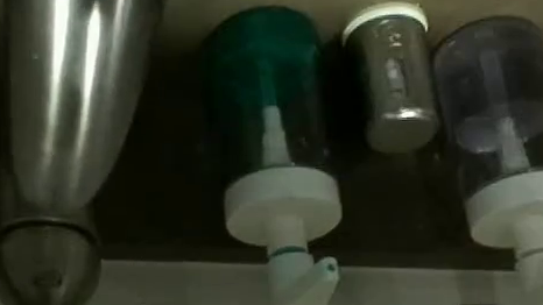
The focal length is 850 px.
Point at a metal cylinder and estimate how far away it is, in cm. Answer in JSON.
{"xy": [396, 84], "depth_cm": 44.8}
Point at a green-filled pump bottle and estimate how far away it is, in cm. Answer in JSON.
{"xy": [262, 59], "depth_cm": 46.3}
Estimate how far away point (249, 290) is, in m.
0.510
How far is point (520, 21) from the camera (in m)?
0.481
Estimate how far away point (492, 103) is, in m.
0.473
